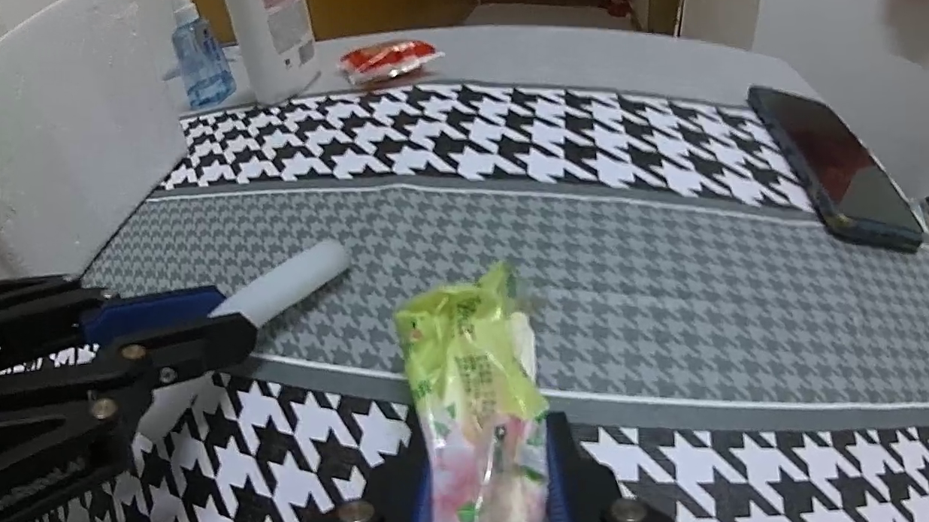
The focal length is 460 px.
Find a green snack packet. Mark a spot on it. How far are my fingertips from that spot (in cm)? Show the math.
Where the fingertips would meet: pixel (494, 433), depth ≈ 12.9 cm
Green snack packet: pixel (479, 389), depth ≈ 10.9 cm
Ahead = object depth − fingertip depth = 10.9 − 12.9 = -2.0 cm
Right of the fingertips ≈ -0.4 cm
Down from the fingertips ≈ -1.7 cm
Total distance = √(ahead² + right² + down²) = √((-2.0)² + (-0.4)² + (-1.7)²) = 2.7 cm
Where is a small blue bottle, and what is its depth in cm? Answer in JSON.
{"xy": [197, 58], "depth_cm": 31.8}
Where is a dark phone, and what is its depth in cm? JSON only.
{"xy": [839, 171], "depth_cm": 20.6}
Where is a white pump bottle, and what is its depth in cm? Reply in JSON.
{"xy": [268, 13], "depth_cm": 26.4}
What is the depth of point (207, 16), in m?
1.139
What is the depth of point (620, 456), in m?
0.130
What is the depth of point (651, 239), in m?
0.190
